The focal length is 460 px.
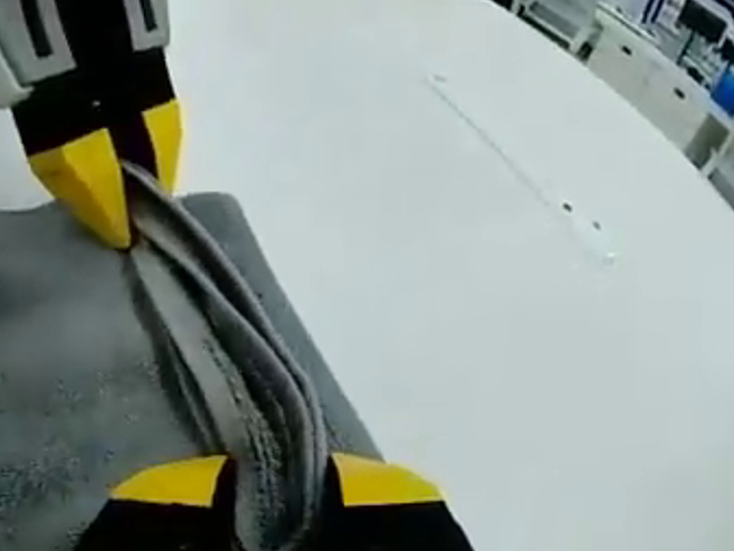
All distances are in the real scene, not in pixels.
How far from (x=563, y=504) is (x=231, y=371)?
0.17m

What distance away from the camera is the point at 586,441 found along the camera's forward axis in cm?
22.3

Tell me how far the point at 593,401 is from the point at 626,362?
0.06 m

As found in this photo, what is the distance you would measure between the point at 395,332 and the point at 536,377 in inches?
3.40

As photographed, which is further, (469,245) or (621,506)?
(469,245)

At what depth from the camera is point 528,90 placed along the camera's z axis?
1.824 feet

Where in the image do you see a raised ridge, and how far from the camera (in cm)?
[240, 334], 13.6 cm

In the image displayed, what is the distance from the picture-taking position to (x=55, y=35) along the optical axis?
0.346 ft

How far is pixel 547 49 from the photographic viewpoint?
2.655ft

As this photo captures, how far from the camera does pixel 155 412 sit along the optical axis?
12.8cm

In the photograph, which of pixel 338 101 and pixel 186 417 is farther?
pixel 338 101

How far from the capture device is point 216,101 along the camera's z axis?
1.002 ft

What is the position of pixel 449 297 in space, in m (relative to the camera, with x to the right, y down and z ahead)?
(0.046, 0.012, 0.254)

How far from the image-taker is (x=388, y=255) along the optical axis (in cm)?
25.8

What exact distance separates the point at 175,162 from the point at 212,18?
0.34 m

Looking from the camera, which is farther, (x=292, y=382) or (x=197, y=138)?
(x=197, y=138)

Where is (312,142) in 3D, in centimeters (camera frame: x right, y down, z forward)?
(-3.5, -9.1, 30.6)

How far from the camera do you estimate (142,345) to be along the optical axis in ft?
0.46
